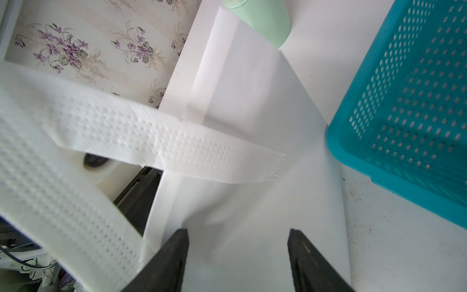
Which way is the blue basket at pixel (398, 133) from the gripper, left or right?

right

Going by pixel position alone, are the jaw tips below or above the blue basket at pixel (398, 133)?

below

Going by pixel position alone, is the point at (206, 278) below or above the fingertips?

below

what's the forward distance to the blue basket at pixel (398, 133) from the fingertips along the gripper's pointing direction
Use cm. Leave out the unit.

17.0

